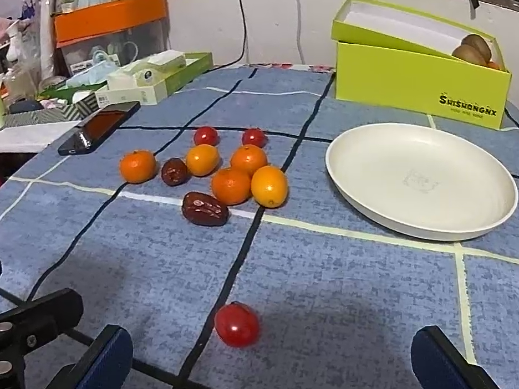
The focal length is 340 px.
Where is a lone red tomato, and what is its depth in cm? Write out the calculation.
Pixel: (237, 324)
Opposite edges: (213, 325), (259, 325)
Apparent size = 259 - 213 = 46 px
Physical size ≈ 2.8 cm
Depth = focal length · physical size / apparent size = 340 · 2.8 / 46 = 20.7 cm
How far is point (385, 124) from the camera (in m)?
0.361
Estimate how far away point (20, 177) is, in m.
0.398
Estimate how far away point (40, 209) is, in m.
0.332
